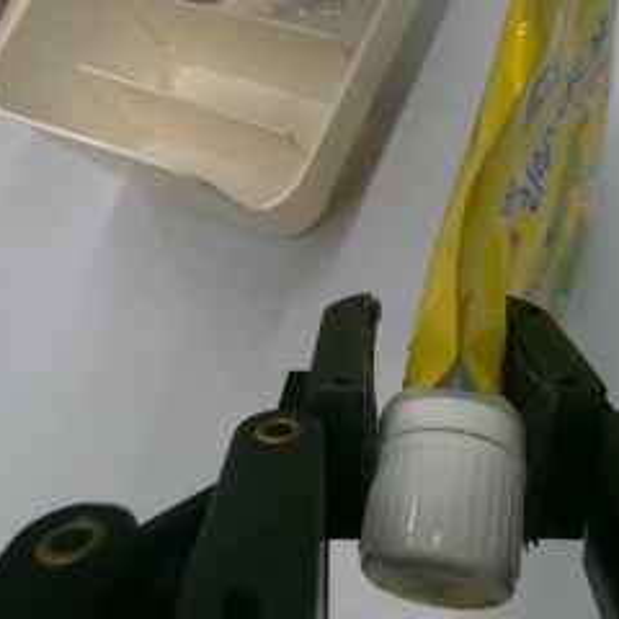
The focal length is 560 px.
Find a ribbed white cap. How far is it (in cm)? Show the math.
Location: (442, 537)
Edge pixels: (373, 493), (522, 504)
Apparent span = sqrt((522 - 373)^2 + (504 - 493)^2) = 149 px
True span ≈ 2.0 cm
Depth = focal length * true span / apparent span = 560 * 2.0 / 149 = 7.5 cm
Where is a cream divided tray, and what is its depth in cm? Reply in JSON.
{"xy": [194, 65], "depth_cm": 32.6}
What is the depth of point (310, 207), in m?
0.268
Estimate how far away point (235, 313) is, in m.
0.289
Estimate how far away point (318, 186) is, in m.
0.264
